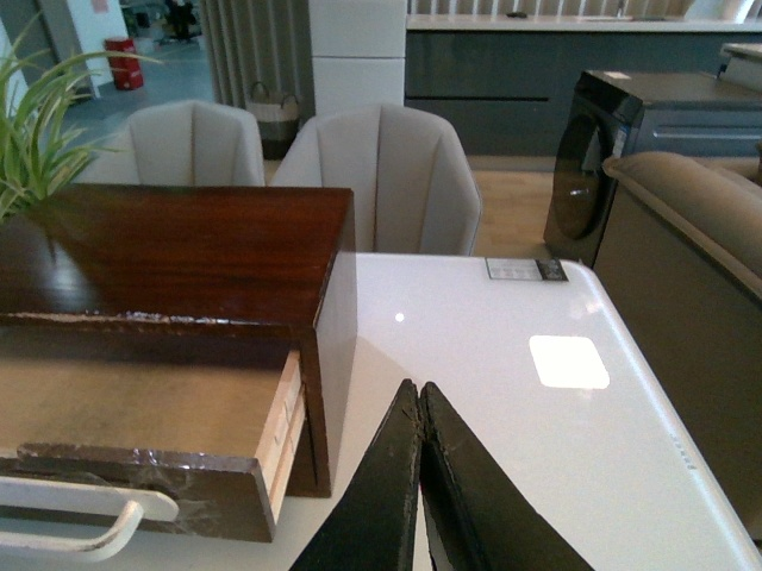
I need the approach-axis distance from the fingertips to the drawer at pixel (192,419). Measure in centimetres.
Answer:
18.9
Move the jaws to point at the drawer at pixel (192,419): how far each way, in centimetres? Positive means left and down.
Answer:
(15.4, 19.8)
